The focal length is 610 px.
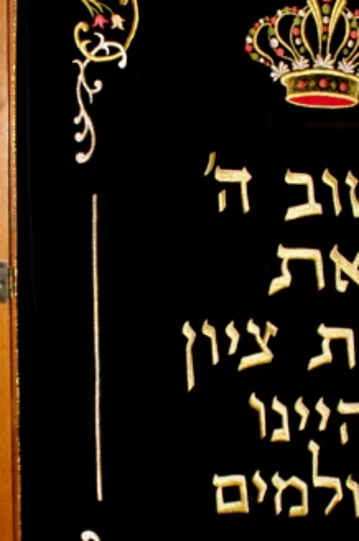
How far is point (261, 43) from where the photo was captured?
4.01 feet

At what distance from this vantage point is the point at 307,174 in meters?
1.26

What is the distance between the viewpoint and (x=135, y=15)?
1205 mm

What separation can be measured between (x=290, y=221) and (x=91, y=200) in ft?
1.36

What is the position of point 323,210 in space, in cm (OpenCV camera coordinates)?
(29, -13, 127)

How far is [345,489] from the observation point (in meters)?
1.33

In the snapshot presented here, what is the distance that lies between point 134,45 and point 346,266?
0.63m

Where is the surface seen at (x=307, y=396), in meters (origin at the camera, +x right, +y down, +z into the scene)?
(0.26, 0.26, 1.31)

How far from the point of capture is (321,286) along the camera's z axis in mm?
1290

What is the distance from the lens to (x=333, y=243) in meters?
1.28

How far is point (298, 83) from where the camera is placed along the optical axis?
4.04 feet

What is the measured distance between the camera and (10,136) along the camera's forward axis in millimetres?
1251

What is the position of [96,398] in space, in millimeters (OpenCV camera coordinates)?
(-177, 267, 1294)

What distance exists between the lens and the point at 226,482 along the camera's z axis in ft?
4.31
